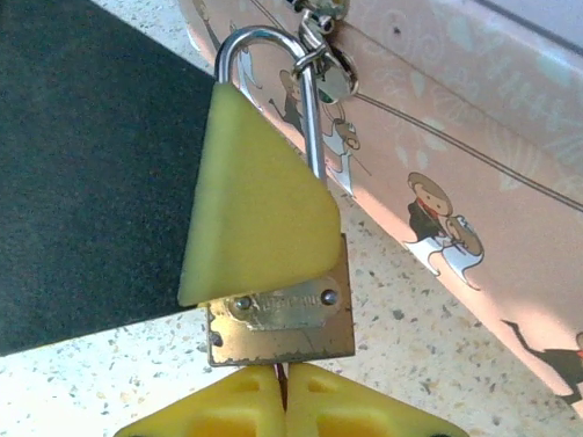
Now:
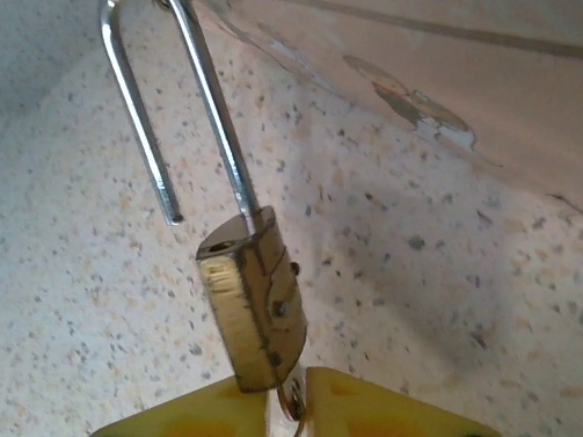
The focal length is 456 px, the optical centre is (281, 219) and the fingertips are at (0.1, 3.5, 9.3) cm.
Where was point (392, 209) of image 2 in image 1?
[386, 287]
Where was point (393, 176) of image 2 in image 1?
[393, 266]
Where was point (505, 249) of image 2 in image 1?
[455, 335]
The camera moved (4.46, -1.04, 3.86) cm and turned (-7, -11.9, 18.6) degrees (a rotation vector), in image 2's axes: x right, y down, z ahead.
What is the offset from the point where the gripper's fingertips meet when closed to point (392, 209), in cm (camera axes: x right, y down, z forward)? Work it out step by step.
Same point in image 1: (386, 287)
Lens distortion: small
Without the rotation = (386, 287) rotated by (7, 11.9, -18.6) degrees = (498, 179)
Parallax in x = 498 - 392 = 106 px
Pixels from centre = 498 - 281 = 217 px
Depth = (focal length × move right - pixels from centre × move ahead) / parallax = (456 × 4.46 - 217 × 3.86) / 106 = (2033.76 - 837.62) / 106 = 1196.14 / 106 = 11.3 cm
Right of the camera = (x - centre x) × depth / focal length = (392 - 281) × 11.3 / 456 = 2.8 cm
Down from the camera = (y - centre y) × depth / focal length = (209 - 219) × 11.3 / 456 = -0.2 cm
From the fingertips = (right, down, depth) - fingertips = (2.8, -0.2, 11.3) - (0.1, 3.5, 9.3) = (2.7, -3.7, 2.0) cm
Is that point where the fingertips would close? no
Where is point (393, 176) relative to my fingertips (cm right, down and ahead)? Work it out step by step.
Same point in image 1: (393, 266)
Lens distortion: small
Without the rotation = (393, 266) rotated by (7, 11.9, -18.6) degrees = (500, 155)
Parallax in x = 500 - 393 = 107 px
Pixels from centre = 500 - 281 = 219 px
Depth = (focal length × move right - pixels from centre × move ahead) / parallax = (456 × 4.46 - 219 × 3.86) / 107 = (2033.76 - 845.34) / 107 = 1188.42 / 107 = 11.1 cm
Right of the camera = (x - centre x) × depth / focal length = (393 - 281) × 11.1 / 456 = 2.7 cm
Down from the camera = (y - centre y) × depth / focal length = (176 - 219) × 11.1 / 456 = -1.0 cm
From the fingertips = (right, down, depth) - fingertips = (2.7, -1.0, 11.1) - (0.1, 3.5, 9.3) = (2.6, -4.5, 1.8) cm
Is that point where the fingertips would close? no
